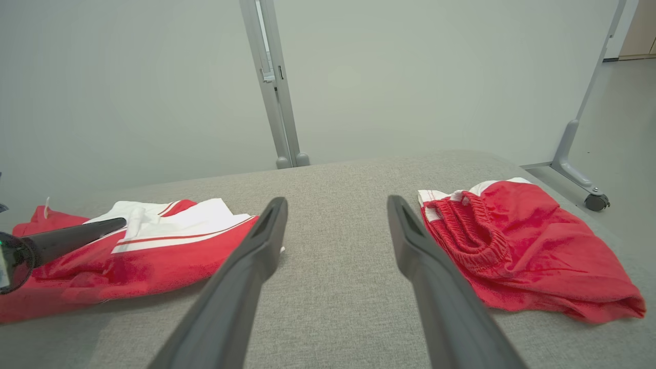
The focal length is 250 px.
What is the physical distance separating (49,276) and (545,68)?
1.095 meters

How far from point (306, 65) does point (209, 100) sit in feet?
0.889

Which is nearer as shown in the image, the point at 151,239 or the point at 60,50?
the point at 151,239

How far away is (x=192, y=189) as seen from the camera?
419 mm

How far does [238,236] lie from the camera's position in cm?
27.5

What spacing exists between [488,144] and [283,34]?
69.2cm

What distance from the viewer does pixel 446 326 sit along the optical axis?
0.198 feet

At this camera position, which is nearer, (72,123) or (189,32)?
(189,32)

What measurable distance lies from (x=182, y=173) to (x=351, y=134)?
517mm

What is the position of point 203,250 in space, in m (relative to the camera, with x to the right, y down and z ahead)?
(-0.125, 0.067, 0.255)

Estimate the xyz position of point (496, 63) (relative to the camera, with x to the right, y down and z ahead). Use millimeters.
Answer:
(462, -330, 673)

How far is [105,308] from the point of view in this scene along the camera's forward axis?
0.800 ft

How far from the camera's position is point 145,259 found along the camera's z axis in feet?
0.809

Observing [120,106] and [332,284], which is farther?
[120,106]

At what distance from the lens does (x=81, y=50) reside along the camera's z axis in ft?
1.876

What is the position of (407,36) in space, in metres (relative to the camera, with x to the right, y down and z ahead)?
(0.204, -0.374, 0.629)

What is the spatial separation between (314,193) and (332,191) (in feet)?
0.085

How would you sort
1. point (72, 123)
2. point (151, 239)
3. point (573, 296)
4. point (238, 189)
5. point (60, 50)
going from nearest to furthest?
point (573, 296) < point (151, 239) < point (238, 189) < point (60, 50) < point (72, 123)

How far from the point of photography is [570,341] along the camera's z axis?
0.176 m

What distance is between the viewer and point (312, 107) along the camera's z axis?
698mm

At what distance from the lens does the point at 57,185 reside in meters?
0.726

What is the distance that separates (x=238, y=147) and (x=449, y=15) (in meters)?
0.652

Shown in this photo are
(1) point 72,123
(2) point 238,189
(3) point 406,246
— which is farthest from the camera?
(1) point 72,123
